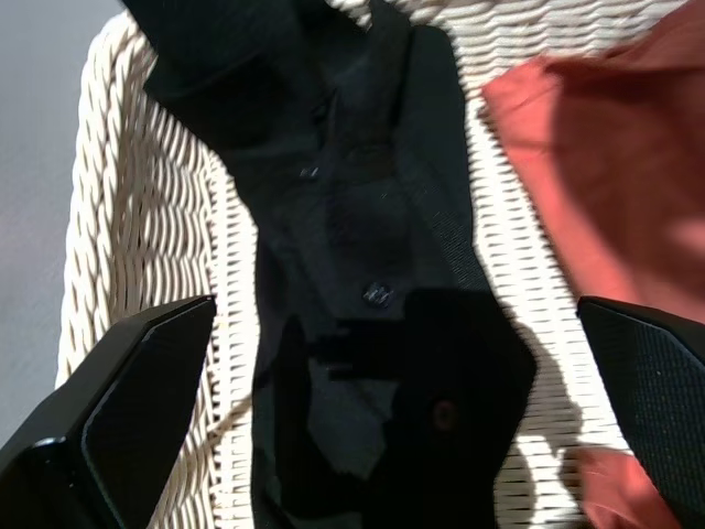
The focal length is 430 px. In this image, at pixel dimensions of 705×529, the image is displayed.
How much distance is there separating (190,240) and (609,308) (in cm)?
15.9

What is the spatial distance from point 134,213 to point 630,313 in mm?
155

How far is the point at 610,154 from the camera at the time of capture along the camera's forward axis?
18.2 cm

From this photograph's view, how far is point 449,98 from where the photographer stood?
0.182 m

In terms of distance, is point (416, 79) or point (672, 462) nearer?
point (672, 462)

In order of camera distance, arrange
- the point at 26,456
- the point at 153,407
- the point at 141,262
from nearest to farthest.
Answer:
the point at 26,456
the point at 153,407
the point at 141,262

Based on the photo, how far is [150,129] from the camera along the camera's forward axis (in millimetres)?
170

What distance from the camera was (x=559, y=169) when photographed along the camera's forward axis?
185mm

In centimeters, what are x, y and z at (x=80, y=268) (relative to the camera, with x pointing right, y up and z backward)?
(-8.5, 0.0, -13.6)

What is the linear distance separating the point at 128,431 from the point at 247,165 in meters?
0.144

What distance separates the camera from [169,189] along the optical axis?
17.9cm

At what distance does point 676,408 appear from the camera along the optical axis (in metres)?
0.077

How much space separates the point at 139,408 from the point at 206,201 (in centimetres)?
14.3

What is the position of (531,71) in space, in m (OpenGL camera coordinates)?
(0.079, 0.085, -0.186)

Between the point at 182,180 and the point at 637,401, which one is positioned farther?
the point at 182,180

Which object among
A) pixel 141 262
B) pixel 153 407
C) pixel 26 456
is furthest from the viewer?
pixel 141 262

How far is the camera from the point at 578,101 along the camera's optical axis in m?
0.184

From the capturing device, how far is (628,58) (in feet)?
0.580

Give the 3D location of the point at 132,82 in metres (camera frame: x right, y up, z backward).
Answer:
(-0.081, 0.070, -0.160)

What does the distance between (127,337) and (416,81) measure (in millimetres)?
152

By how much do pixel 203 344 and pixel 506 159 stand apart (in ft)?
0.534

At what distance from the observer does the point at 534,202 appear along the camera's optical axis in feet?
0.633

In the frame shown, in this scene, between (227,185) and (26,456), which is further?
(227,185)
